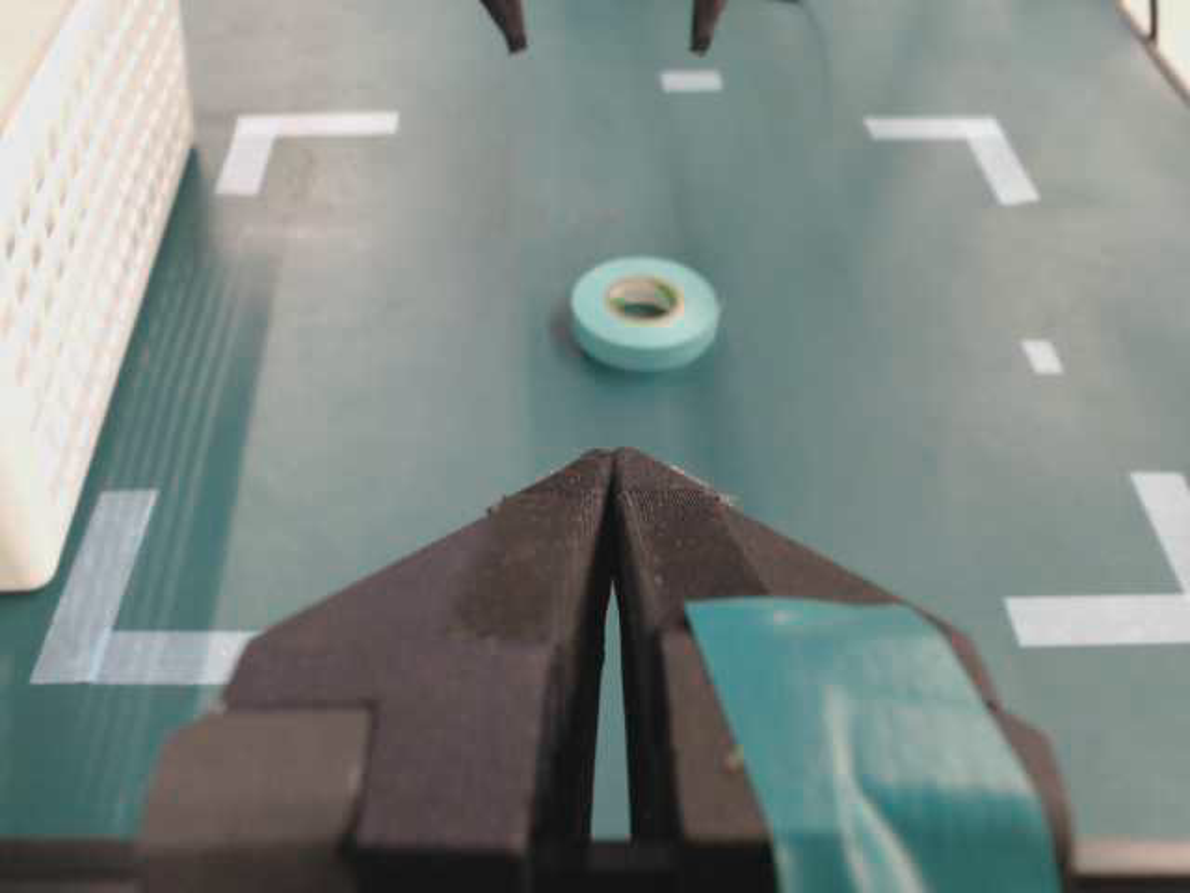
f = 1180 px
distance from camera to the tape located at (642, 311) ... 17.5 in
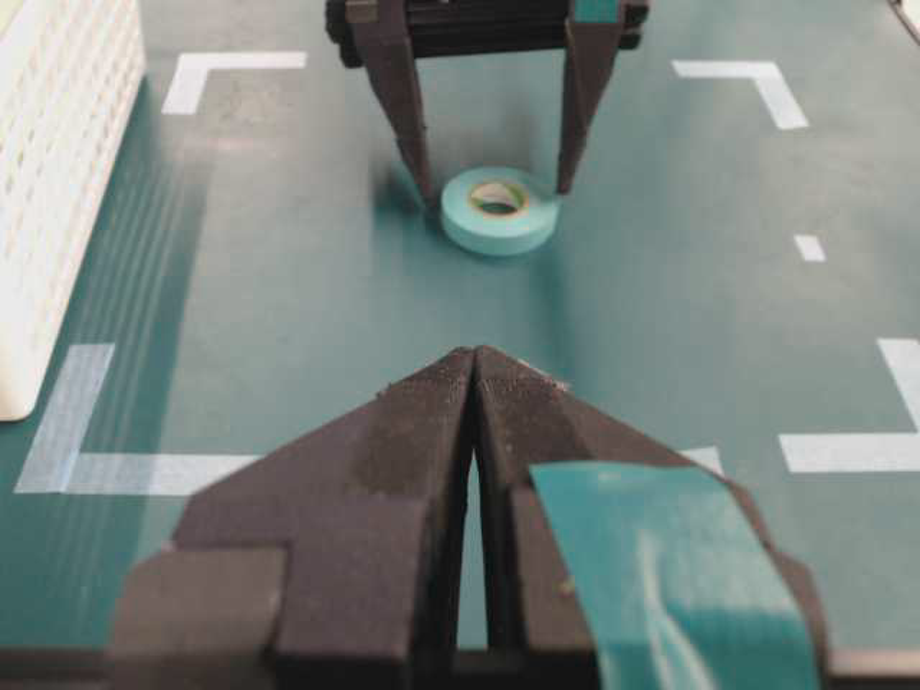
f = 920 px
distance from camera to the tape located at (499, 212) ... 17.1 in
